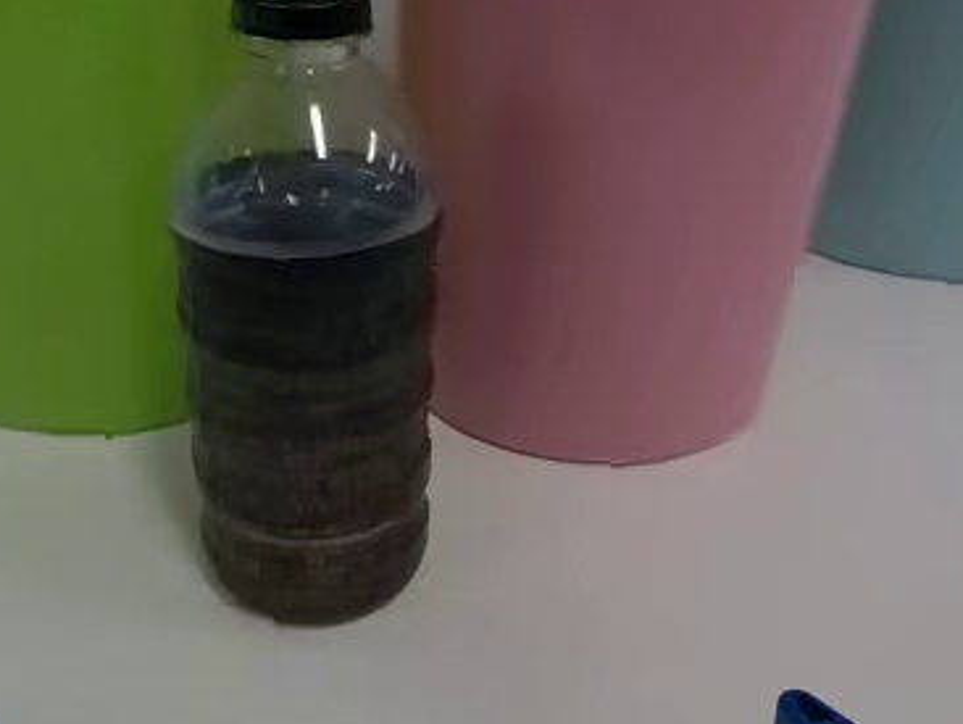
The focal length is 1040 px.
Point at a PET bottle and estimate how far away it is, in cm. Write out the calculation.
Location: (311, 333)
Opposite edges: (180, 271), (435, 271)
Span in pixels = 435 − 180 = 255 px
Physical span ≈ 6.2 cm
Depth = focal length × physical span / span in pixels = 1040 × 6.2 / 255 = 25.3 cm
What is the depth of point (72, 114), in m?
0.315
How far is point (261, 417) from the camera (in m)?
0.261
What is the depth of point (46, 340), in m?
0.360
